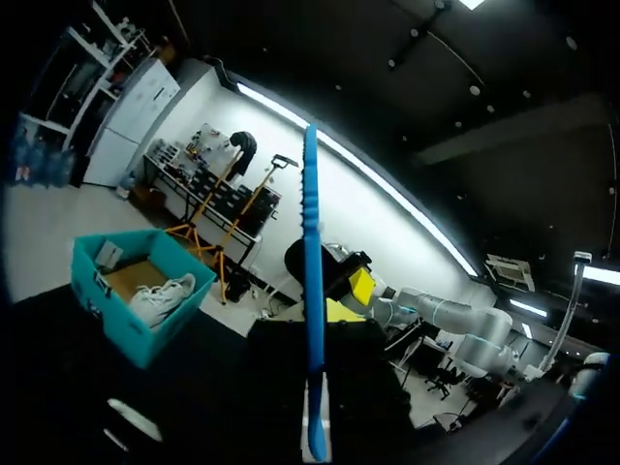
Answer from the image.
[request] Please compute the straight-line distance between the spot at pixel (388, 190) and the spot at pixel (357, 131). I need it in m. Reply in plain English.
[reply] As the crow flies, the spot at pixel (388, 190) to the spot at pixel (357, 131) is 1.06 m.
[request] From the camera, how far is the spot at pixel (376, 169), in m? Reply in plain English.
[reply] The z-distance from the camera to the spot at pixel (376, 169) is 2.90 m.
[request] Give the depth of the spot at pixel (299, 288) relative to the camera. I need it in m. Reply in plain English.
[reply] The distance from the camera to the spot at pixel (299, 288) comes out to 3.24 m.
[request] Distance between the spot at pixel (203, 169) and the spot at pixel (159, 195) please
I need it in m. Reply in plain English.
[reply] The actual distance between the spot at pixel (203, 169) and the spot at pixel (159, 195) is close to 0.95 m.
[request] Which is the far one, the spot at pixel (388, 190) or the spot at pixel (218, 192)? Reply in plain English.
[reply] Given the spot at pixel (388, 190) and the spot at pixel (218, 192), the farther one from the lens is the spot at pixel (388, 190).
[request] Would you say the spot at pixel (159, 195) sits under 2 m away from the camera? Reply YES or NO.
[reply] NO
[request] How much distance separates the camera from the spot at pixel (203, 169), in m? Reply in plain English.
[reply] From where the picture was taken, the spot at pixel (203, 169) is about 2.50 m away.
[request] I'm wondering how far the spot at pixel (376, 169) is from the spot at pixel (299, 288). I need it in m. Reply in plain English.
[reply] In the real scene, the spot at pixel (299, 288) and the spot at pixel (376, 169) are separated by 2.24 m, point to point.
